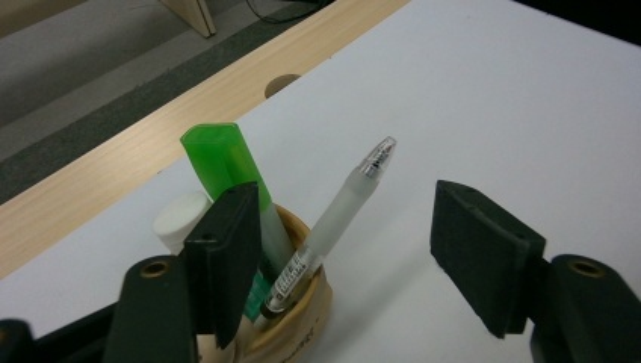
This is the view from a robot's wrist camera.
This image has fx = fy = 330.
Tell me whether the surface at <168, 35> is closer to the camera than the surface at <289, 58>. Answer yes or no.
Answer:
No
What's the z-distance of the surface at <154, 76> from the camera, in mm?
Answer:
1459
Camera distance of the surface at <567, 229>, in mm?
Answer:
222
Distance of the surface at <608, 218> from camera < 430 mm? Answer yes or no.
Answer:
Yes
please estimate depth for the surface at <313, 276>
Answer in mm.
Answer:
145
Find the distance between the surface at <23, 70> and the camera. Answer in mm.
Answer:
1567
